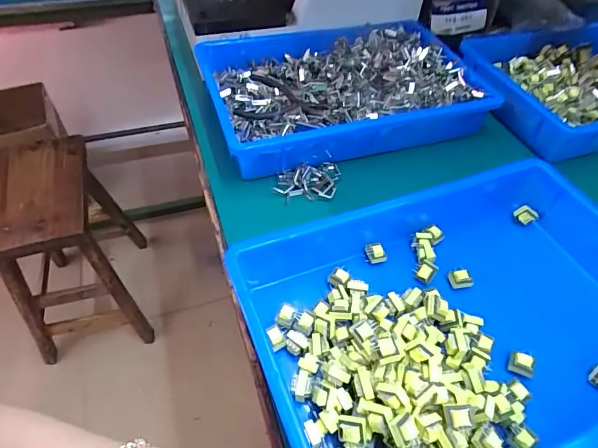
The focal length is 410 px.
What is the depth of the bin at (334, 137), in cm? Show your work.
Edges: (225, 143), (494, 89)
Physical span ≈ 38.7 cm
Span in pixels = √((494 - 225)² + (143 - 89)²) = 274 px
Distance from the camera = focal length × physical span / span in pixels = 410 × 38.7 / 274 = 57.9 cm
